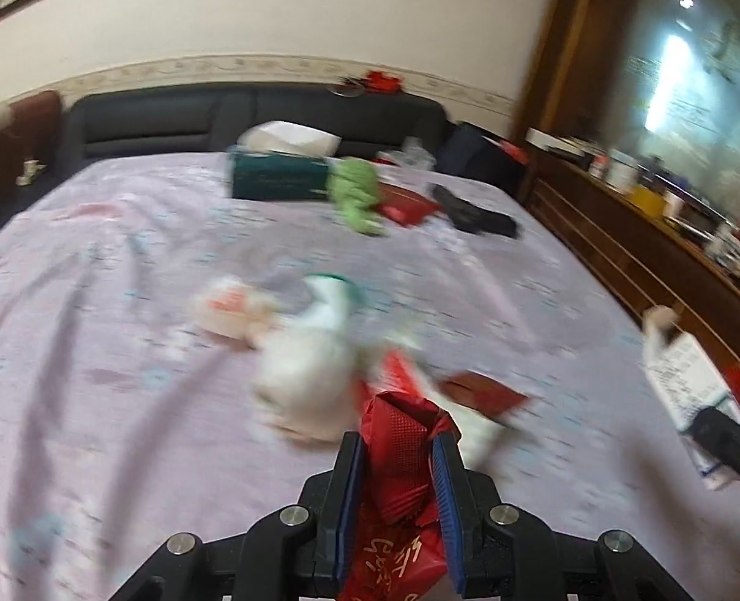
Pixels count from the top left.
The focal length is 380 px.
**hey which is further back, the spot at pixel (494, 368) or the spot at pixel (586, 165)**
The spot at pixel (586, 165)

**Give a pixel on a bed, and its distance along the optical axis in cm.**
(95, 305), 27.0 centimetres

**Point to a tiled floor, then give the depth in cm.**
Not found

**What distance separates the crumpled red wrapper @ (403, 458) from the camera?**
10.9 centimetres

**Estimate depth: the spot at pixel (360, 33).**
142.3 centimetres

